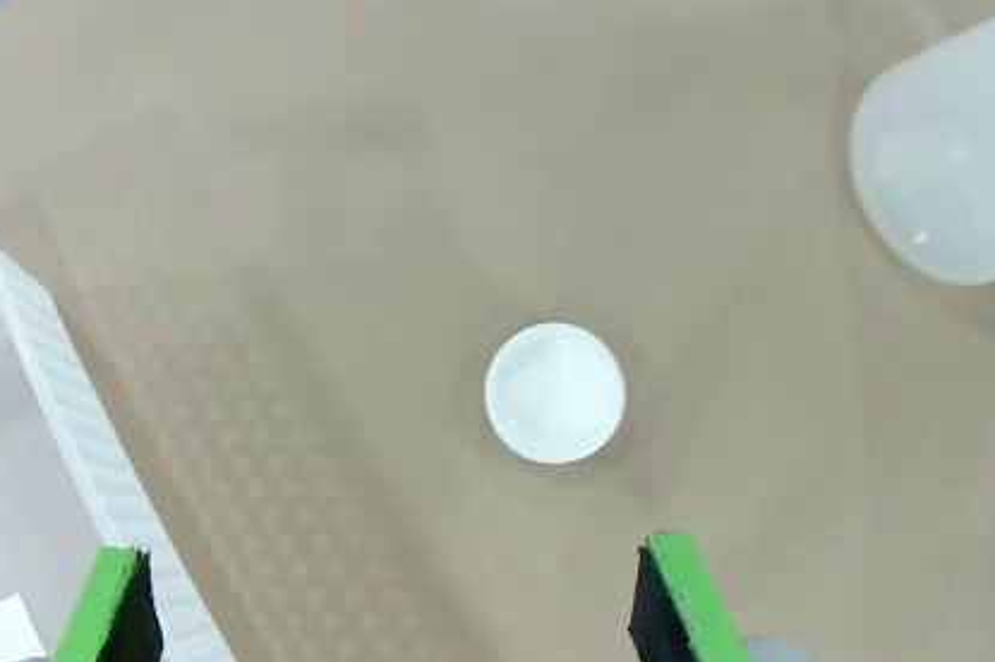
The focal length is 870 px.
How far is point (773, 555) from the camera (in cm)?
31.0
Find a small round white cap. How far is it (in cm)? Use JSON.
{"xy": [555, 389], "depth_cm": 32.4}
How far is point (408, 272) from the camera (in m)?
0.346
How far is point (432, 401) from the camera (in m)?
0.334
